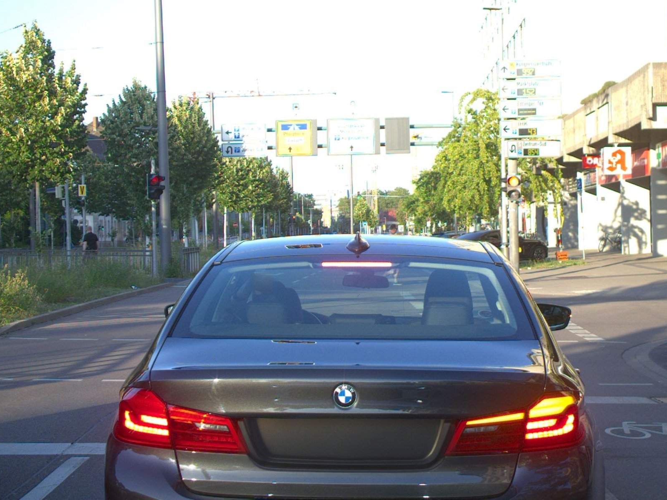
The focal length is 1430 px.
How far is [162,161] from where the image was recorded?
51.4m

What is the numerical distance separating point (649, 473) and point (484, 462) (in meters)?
4.72

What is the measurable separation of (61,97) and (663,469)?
27.1 m

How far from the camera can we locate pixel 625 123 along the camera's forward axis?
55117mm

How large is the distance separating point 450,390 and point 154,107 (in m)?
48.4

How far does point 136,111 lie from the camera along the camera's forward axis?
5148 centimetres

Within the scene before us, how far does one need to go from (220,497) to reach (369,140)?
232 feet

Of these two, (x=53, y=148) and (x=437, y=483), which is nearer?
(x=437, y=483)

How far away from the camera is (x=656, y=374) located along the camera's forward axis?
1508cm

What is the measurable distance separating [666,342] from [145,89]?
118ft

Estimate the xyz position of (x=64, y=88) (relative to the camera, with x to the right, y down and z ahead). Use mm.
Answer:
(-6511, -3900, 34604)

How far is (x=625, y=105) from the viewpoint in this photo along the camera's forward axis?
180ft

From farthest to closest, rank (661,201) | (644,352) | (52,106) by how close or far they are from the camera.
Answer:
(661,201) → (52,106) → (644,352)

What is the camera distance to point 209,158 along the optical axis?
62102 mm

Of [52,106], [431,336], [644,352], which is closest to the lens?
[431,336]

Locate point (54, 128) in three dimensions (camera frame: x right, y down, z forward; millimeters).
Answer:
(-6654, -2876, 34121)

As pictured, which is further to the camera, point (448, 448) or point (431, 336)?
point (431, 336)

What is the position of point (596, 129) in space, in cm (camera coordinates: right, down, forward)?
(1167, -532, 6336)

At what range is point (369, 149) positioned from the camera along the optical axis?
75.0 meters

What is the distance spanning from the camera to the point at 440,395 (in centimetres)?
455

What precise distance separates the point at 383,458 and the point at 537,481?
19.4 inches

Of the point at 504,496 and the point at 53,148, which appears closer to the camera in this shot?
the point at 504,496

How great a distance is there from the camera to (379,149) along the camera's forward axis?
75.0 meters
